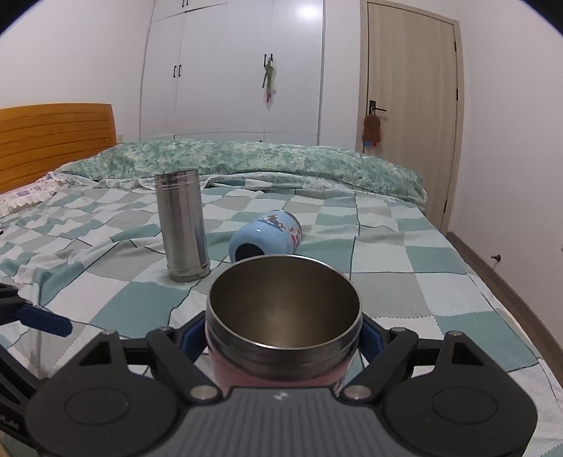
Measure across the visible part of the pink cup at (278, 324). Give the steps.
Physical size ≈ 6.3 cm
Opposite edges: (205, 325), (361, 323)
Size in pixels = √((361 − 205)² + (325 − 323)²) = 156 px
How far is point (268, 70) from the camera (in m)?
1.653
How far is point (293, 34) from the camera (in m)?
1.504
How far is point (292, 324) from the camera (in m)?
0.145
